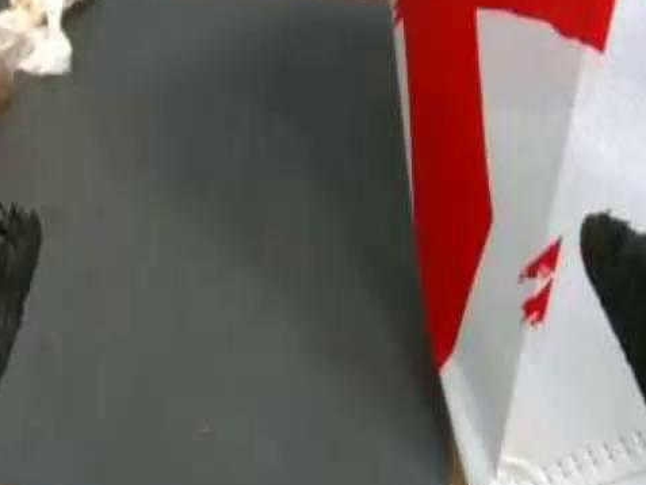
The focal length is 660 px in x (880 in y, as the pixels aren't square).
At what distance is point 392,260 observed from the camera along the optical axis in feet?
1.052

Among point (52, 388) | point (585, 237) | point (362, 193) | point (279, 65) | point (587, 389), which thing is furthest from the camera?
point (279, 65)

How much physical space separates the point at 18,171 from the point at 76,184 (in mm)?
35

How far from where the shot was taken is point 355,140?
0.390 m

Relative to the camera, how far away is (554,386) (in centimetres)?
21.5

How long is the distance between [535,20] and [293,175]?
7.60 inches

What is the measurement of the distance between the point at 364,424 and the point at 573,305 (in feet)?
0.289

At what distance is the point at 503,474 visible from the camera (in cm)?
23.1

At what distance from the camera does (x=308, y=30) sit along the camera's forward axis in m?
0.484

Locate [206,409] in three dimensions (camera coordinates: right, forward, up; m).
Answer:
(-0.046, 0.254, -0.049)

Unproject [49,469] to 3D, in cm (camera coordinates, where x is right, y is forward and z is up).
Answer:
(-9.9, 23.0, -6.2)

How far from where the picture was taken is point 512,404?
0.220 meters

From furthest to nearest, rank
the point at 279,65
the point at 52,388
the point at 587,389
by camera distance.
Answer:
the point at 279,65 → the point at 52,388 → the point at 587,389

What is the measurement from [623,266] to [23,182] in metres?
0.307

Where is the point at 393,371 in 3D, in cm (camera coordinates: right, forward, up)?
(2.8, 27.6, -4.0)

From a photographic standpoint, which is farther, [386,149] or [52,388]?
[386,149]

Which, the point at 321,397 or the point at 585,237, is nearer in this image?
the point at 585,237

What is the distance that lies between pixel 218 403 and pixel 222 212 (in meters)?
0.099

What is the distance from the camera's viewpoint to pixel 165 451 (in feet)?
0.785

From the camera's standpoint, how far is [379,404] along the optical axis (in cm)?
26.5

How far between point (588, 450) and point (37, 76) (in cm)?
35.4

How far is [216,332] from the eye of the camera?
281mm

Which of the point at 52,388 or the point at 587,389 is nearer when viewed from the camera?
the point at 587,389
